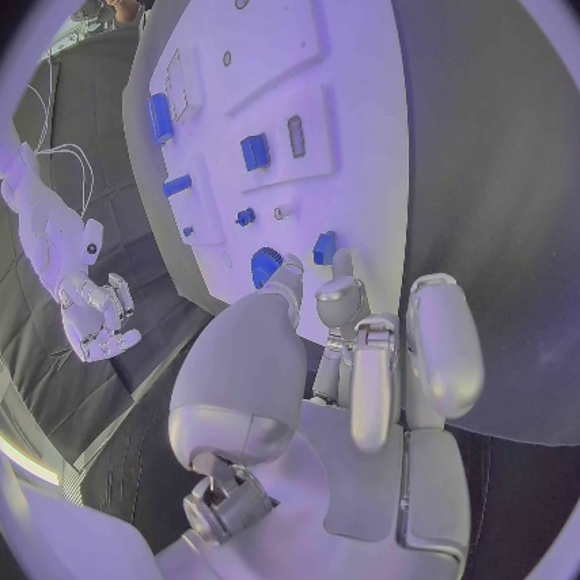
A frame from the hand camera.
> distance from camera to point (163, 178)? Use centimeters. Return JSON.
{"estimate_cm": 32.4}
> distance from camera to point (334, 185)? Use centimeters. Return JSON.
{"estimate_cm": 13.0}
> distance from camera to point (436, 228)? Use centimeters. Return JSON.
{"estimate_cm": 10.0}
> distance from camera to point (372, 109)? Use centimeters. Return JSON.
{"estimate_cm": 8.7}
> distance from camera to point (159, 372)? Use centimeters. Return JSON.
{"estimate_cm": 107.8}
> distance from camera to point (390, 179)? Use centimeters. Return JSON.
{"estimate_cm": 10.2}
